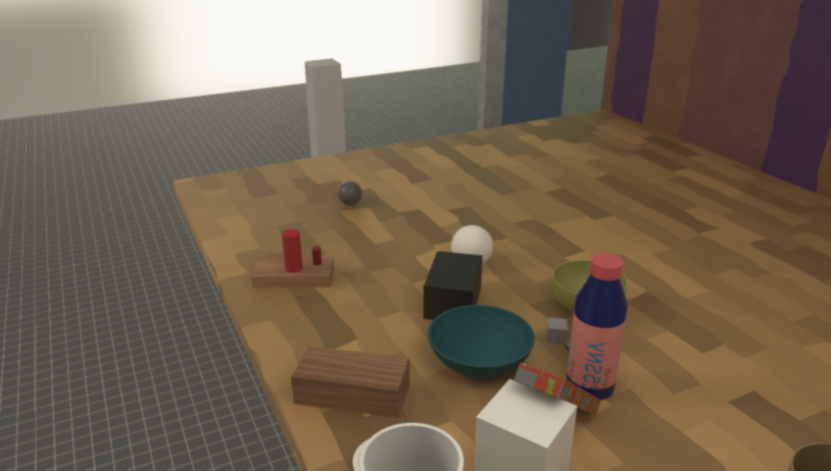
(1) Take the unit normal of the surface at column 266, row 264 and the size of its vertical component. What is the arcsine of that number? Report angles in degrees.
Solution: 90
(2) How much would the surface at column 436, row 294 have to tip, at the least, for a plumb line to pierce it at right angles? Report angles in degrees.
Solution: 90
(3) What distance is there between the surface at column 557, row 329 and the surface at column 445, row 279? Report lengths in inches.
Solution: 6
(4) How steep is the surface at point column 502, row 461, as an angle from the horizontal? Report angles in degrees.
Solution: 90
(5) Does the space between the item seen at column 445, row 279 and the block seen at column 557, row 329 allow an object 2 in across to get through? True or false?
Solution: True
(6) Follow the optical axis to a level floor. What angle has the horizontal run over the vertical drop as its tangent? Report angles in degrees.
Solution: 63
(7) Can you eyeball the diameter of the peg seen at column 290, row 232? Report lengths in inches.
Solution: 1
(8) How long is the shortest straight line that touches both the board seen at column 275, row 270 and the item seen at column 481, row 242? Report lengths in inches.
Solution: 6
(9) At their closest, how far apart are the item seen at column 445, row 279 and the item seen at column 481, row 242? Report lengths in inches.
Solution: 1
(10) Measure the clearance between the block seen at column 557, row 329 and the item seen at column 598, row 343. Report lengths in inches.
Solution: 2
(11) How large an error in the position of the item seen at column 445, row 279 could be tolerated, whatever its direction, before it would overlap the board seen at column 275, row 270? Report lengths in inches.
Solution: 5
